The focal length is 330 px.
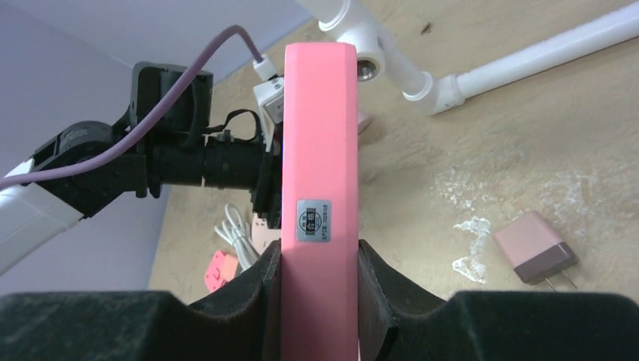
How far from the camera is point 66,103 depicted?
0.742 metres

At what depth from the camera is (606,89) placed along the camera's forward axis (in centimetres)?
26.6

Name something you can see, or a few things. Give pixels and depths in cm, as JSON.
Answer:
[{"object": "pink triangular power strip", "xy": [318, 128], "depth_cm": 12.5}, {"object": "plug", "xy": [533, 253], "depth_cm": 24.5}]

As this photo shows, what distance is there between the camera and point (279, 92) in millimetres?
310

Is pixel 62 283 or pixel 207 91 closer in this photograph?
pixel 207 91

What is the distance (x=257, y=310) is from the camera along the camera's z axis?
61 millimetres

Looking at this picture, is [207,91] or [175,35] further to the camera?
[175,35]

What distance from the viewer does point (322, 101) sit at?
0.415 feet

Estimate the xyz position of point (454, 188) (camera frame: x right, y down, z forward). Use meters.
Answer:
(0.130, 0.004, 0.332)

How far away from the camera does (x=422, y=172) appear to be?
1.184ft

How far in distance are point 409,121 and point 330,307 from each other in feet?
1.044

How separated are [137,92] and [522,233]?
34.3cm

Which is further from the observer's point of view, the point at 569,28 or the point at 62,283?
the point at 62,283

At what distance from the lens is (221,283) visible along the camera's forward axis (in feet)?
1.758

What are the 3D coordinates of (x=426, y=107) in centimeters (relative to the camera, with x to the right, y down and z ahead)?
(10.6, -8.2, 34.5)

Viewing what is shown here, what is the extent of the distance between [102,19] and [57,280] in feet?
1.870

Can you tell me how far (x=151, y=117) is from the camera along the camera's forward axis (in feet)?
0.888

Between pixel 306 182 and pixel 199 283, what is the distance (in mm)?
583
